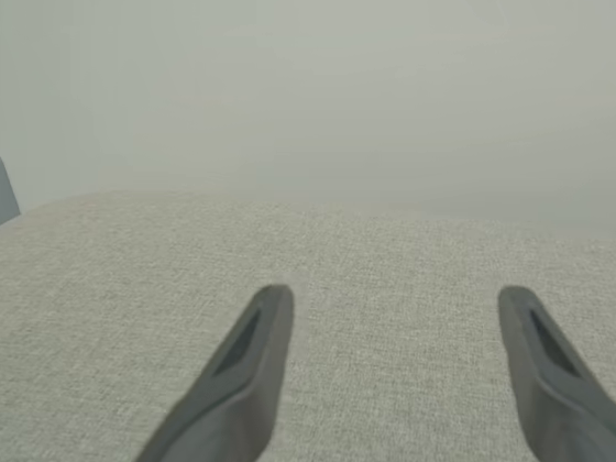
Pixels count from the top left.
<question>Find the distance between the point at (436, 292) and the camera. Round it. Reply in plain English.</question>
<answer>Close to 29 cm.</answer>
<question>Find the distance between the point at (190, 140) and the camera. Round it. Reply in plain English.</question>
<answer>Close to 76 cm.</answer>
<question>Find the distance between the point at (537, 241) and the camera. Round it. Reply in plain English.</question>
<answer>Close to 35 cm.</answer>
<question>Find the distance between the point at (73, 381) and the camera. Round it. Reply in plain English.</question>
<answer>Close to 25 cm.</answer>
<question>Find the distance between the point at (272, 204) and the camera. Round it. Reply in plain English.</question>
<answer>Close to 44 cm.</answer>
